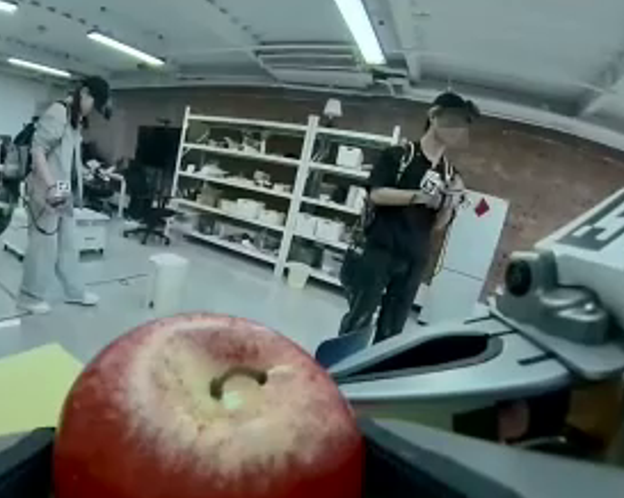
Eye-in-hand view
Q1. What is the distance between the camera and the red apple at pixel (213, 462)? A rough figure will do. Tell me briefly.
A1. Approximately 5 cm.

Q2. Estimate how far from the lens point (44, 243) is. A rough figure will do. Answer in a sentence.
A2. Its depth is about 165 cm.

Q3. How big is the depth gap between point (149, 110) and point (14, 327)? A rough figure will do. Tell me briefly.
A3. 371 cm.

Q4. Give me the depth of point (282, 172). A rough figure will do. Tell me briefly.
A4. Roughly 471 cm from the viewpoint.

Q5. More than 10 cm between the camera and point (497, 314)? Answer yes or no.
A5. Yes

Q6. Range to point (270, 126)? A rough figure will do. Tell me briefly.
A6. Around 440 cm.

